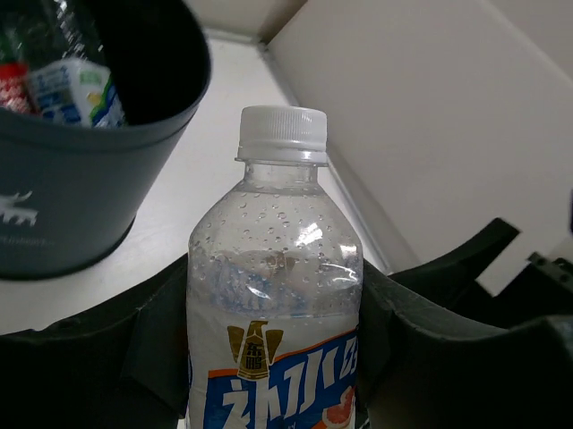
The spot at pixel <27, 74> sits 30.1 cm from the camera.
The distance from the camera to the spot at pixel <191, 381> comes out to 10.8 cm.
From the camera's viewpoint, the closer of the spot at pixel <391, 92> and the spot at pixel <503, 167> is the spot at pixel <503, 167>.
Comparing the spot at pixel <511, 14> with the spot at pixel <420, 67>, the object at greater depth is the spot at pixel <420, 67>.
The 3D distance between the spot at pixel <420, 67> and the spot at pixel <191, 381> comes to 74.8 cm.
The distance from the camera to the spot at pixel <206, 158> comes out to 59.1 cm.
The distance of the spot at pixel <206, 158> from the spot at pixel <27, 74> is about 30.4 cm.
